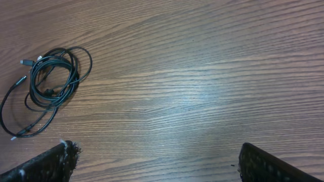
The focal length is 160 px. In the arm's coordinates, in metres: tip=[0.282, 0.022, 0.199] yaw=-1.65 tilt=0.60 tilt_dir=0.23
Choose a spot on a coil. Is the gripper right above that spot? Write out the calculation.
Coil: at (51, 81)
Going straight down, the gripper lands at: (185, 126)
Gap right in the image ≈ -0.312 m
Gap up in the image ≈ 0.096 m
Image right, in the arm's axes = (cos(yaw), sin(yaw)) = (cos(-1.65), sin(-1.65)) = (-0.079, -0.997)
Image up, in the arm's axes = (-sin(yaw), cos(yaw)) = (0.997, -0.079)
Move = gap right × image right + gap up × image up = -0.312 × (-0.079, -0.997) + 0.096 × (0.997, -0.079) = (0.120, 0.303) m
Goal = tip + move = (0.282, 0.022) + (0.120, 0.303) = (0.402, 0.325) m
Distance to move = √(0.120² + 0.303²) = 0.326 m
Lined up (within 0.02 m)? 0.326 ≥ 0.02, so no
